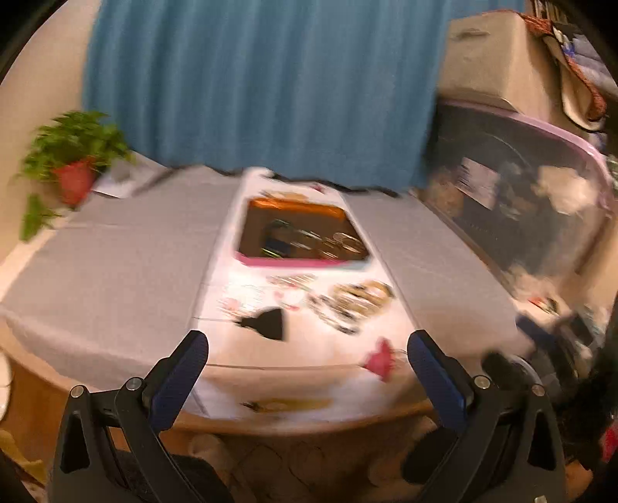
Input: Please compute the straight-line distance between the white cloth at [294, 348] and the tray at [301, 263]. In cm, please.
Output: Approximately 16.1cm
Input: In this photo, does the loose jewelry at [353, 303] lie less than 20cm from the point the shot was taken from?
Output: No
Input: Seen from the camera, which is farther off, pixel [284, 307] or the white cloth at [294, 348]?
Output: Pixel [284, 307]
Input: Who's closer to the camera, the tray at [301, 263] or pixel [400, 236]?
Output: The tray at [301, 263]
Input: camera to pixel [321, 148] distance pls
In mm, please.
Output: Approximately 700mm
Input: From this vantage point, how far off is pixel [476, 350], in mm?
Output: Approximately 308mm
